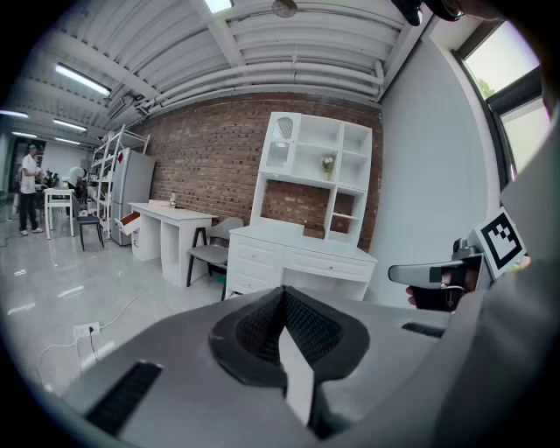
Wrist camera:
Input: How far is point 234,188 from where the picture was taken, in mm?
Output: 1536 millimeters
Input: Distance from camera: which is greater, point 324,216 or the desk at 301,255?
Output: point 324,216
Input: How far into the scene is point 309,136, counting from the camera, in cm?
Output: 128.5 centimeters
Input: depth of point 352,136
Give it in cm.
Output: 117.0 centimeters
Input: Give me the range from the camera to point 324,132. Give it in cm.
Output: 124.8 centimeters
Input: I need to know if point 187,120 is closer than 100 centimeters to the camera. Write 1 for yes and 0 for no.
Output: 0
